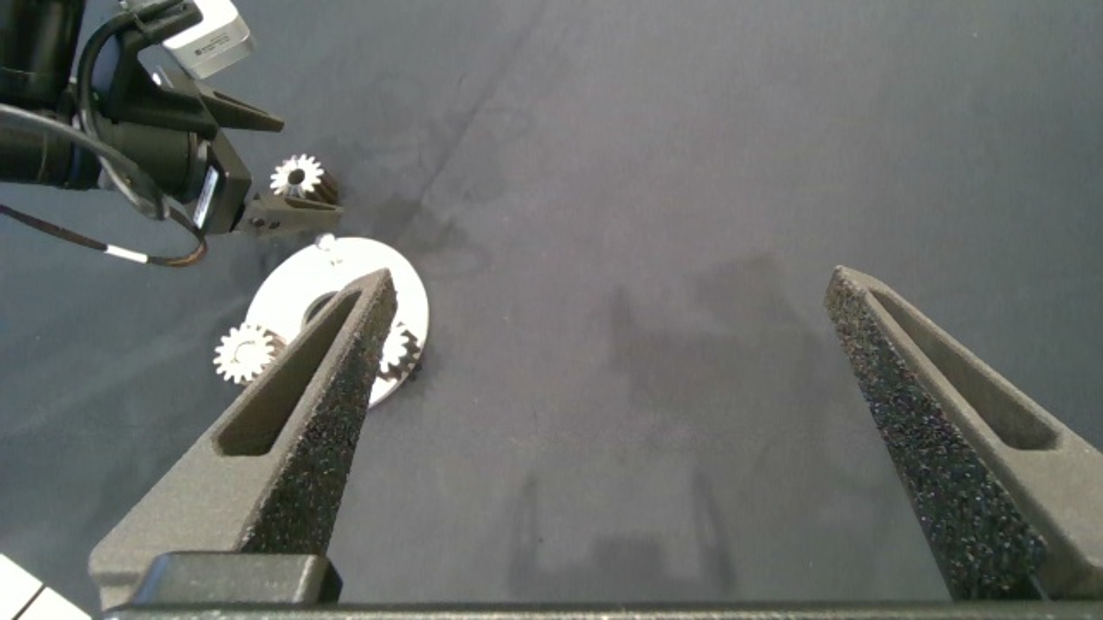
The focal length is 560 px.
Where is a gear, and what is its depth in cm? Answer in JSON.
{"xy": [250, 347], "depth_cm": 40.2}
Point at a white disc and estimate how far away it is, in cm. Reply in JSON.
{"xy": [312, 276], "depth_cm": 42.3}
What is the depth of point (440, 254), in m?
0.43
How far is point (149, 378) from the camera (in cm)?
41.9
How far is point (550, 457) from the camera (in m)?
0.37
